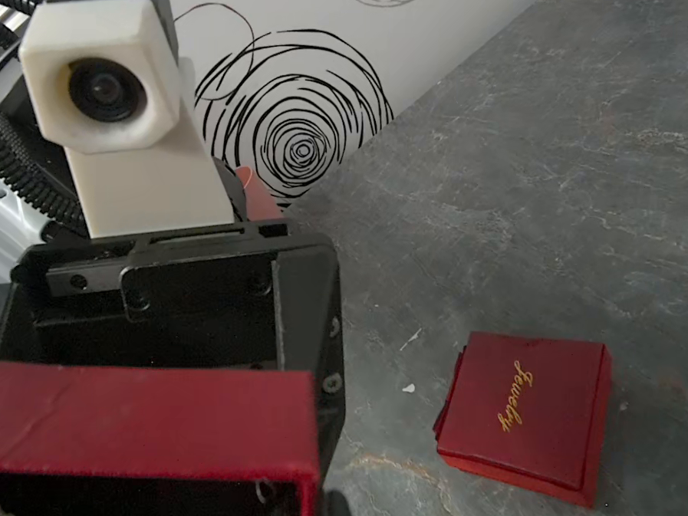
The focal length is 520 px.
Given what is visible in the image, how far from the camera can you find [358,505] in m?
0.384

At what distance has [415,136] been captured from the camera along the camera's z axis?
0.657 m

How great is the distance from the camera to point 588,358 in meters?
0.324

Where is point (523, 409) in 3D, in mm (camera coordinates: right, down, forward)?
(106, 83, 325)

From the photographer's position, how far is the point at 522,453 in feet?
1.015

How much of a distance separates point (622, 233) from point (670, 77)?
175 millimetres

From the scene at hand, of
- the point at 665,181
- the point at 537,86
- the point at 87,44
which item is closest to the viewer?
the point at 87,44

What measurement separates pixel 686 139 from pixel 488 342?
23.5cm

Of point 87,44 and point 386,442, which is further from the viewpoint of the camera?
point 386,442

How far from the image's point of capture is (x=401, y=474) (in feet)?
1.253

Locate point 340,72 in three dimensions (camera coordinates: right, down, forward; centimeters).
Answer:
(-0.8, -25.2, 73.3)

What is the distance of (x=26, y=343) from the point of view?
0.490ft

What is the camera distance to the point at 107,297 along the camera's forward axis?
0.173m

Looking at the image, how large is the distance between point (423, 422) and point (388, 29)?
1.750ft

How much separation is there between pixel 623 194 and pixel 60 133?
1.382ft

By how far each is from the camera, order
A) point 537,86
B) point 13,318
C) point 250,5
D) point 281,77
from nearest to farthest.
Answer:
1. point 13,318
2. point 537,86
3. point 250,5
4. point 281,77

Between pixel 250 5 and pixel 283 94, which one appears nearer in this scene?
pixel 250 5

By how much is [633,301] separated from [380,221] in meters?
0.273

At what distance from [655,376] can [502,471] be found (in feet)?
0.362

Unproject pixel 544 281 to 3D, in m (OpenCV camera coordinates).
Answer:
(0.154, 0.016, 0.420)

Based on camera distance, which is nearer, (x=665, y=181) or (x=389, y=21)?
(x=665, y=181)

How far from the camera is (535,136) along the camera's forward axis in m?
0.533

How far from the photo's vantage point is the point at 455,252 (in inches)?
19.27
